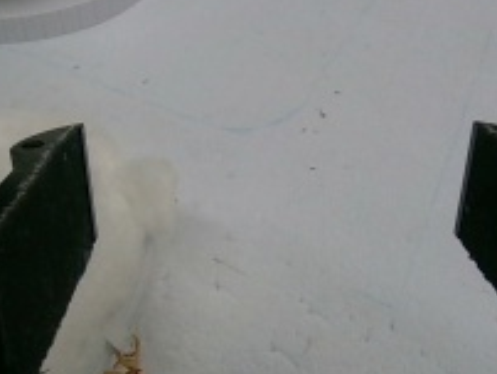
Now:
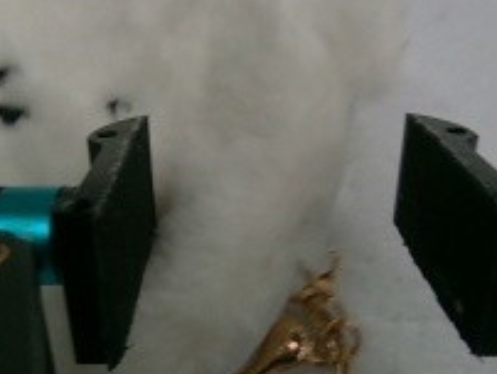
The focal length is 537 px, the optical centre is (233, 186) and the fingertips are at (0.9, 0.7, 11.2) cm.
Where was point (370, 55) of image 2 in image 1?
[154, 208]
